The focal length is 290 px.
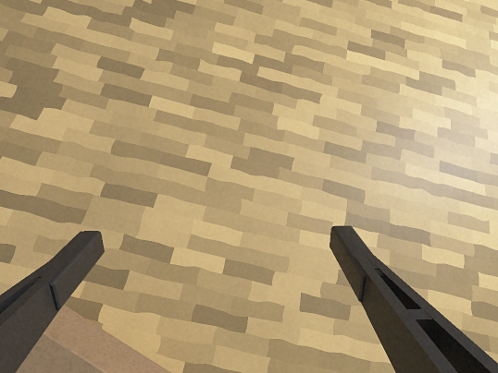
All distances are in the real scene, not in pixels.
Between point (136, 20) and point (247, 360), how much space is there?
34.8cm

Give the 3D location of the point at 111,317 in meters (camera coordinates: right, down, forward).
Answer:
(-0.110, 0.105, 0.234)

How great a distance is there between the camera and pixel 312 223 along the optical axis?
0.277 meters

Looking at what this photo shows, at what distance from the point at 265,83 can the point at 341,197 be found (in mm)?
145

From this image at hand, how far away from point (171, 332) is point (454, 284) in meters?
0.267

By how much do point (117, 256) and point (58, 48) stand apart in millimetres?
217

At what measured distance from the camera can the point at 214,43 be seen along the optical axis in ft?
1.012

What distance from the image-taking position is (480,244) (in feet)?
0.974

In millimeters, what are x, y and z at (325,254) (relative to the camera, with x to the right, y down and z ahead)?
(71, 63, 272)

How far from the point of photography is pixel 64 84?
27.3 cm

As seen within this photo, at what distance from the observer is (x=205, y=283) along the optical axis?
25.1 cm

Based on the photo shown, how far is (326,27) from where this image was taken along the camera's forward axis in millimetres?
336

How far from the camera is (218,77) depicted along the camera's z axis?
299 mm

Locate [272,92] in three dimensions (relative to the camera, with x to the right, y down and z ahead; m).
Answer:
(0.025, -0.101, 0.304)

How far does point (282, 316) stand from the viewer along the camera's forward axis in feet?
0.832

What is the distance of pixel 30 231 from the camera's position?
0.788ft
